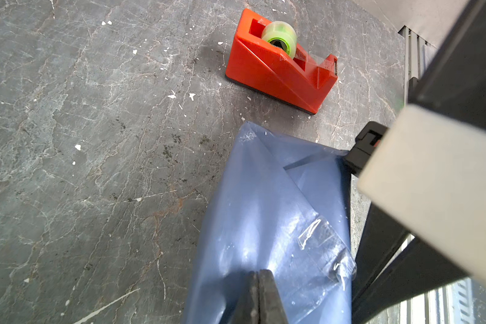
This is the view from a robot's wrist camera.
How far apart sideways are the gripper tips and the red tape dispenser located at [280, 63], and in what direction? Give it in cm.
2.8 to the right

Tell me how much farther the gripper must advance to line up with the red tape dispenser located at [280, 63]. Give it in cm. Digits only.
23.4

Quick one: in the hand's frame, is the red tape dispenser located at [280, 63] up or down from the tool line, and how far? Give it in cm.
8.4 up

